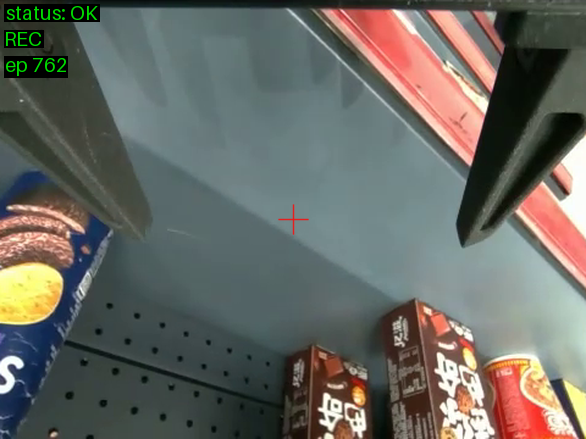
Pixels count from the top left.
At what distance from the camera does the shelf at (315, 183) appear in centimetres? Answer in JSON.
{"result_cm": 24.2}
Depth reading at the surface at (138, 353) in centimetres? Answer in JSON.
{"result_cm": 32.8}
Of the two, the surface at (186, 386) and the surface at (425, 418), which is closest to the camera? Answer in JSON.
{"result": "surface at (425, 418)"}
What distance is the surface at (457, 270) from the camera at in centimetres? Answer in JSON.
{"result_cm": 29.7}
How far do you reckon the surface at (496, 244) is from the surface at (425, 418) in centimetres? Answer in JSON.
{"result_cm": 13.4}
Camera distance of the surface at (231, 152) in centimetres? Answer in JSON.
{"result_cm": 23.1}
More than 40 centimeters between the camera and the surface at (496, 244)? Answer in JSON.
{"result": false}
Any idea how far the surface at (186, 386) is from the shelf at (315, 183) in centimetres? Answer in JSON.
{"result_cm": 21.7}
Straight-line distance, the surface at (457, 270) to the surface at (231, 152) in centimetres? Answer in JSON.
{"result_cm": 19.0}
